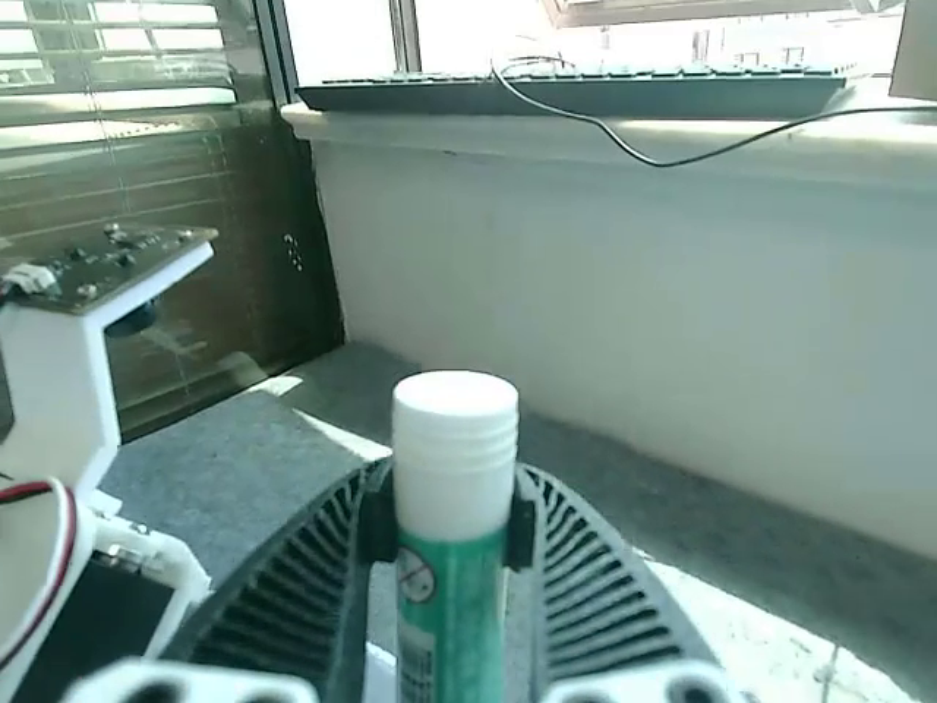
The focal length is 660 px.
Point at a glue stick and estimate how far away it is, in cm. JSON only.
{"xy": [454, 416], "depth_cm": 10.8}
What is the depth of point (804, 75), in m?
0.358
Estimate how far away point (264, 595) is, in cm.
8.8
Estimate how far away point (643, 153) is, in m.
0.417
